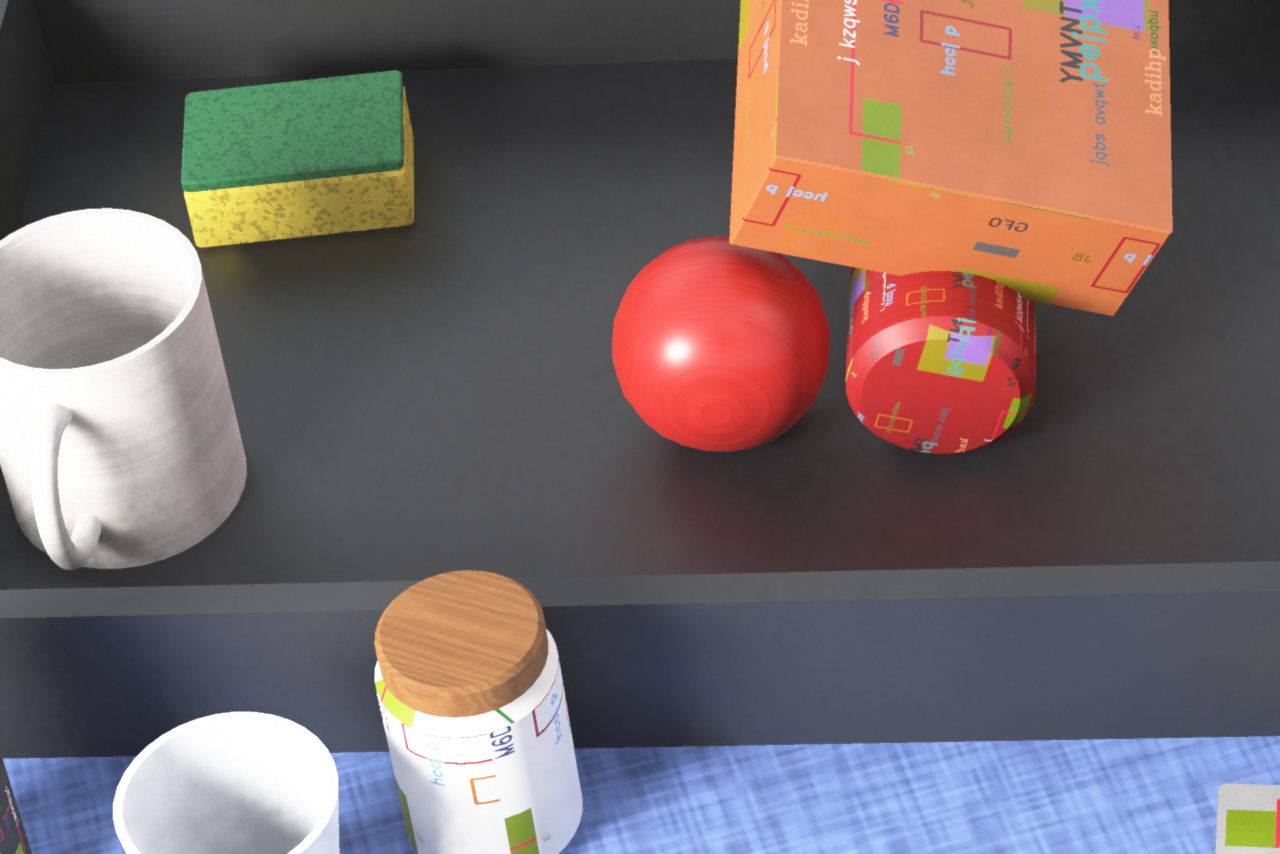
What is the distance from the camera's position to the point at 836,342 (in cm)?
165.6

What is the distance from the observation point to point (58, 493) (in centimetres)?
153.7

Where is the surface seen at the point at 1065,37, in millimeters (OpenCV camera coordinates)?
(159, -146, 1576)

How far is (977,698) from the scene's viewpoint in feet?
4.88

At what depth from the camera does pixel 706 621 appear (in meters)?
1.47

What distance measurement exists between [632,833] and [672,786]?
25 millimetres

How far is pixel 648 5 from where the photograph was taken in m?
1.77

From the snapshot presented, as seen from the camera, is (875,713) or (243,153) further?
(243,153)

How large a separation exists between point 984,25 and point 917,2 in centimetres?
2.7

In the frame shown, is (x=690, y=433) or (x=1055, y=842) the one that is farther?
(x=690, y=433)

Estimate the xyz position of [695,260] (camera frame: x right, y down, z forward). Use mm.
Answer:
(21, -62, 1576)

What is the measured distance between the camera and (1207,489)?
5.175 ft

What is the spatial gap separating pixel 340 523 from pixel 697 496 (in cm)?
13.7

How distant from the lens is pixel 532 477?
161.9 cm

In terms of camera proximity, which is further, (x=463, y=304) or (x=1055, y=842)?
(x=463, y=304)

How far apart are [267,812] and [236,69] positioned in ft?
1.50

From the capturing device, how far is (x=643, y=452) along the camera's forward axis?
1.62 meters

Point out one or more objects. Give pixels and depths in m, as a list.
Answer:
- sponge (298, 159): 1.712 m
- jar (476, 718): 1.420 m
